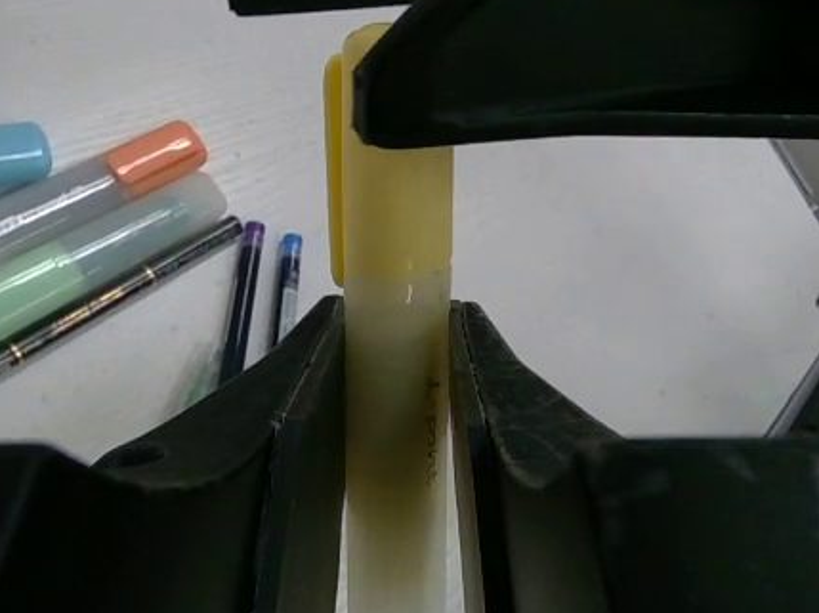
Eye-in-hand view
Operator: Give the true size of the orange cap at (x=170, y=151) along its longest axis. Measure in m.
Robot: I'd put the orange cap at (x=170, y=151) at 0.040 m.
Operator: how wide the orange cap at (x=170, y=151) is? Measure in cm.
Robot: About 2.2 cm across.
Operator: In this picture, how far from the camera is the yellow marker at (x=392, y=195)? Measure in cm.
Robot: The yellow marker at (x=392, y=195) sits about 12.2 cm away.
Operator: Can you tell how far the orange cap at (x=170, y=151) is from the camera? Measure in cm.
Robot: I'd estimate 31.7 cm.
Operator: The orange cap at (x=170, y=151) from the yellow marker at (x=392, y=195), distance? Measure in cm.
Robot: About 22.3 cm.
